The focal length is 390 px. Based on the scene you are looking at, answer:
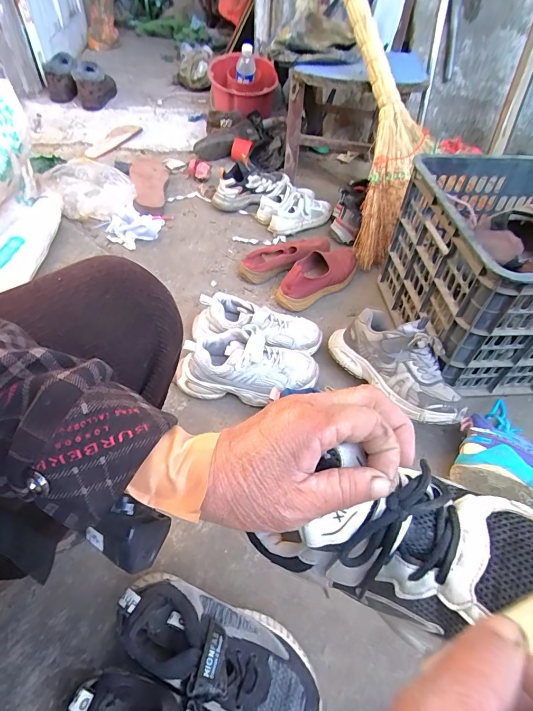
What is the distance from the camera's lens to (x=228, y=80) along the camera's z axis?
4.359 ft

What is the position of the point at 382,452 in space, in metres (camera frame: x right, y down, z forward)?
(0.061, 0.051, 0.206)

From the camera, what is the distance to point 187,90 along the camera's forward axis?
1532 mm

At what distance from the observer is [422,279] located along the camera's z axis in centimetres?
70.1

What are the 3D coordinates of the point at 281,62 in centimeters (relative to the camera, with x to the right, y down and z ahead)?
(3.7, -74.9, 100.0)

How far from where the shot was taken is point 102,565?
0.496 metres

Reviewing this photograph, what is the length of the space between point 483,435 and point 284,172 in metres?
0.923

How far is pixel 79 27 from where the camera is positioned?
1773 mm

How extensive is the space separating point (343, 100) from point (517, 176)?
82.0 cm

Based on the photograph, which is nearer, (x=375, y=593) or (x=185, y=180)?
(x=375, y=593)

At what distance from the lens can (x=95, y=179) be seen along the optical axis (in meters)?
0.977

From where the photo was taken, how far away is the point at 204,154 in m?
1.243

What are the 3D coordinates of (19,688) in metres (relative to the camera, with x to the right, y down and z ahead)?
(-0.262, 0.354, 0.416)

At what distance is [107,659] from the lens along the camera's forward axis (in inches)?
17.17

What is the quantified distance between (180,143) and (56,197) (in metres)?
0.596

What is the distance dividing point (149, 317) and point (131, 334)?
19mm

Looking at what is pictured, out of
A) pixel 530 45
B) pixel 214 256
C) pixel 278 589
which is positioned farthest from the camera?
pixel 530 45

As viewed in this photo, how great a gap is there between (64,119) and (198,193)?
2.199 feet

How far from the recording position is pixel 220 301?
0.708 m

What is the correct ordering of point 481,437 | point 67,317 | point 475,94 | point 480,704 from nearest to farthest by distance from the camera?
point 480,704 < point 67,317 < point 481,437 < point 475,94

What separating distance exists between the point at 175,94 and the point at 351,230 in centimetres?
109.1

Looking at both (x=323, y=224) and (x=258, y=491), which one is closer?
(x=258, y=491)

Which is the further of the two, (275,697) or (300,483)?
(275,697)
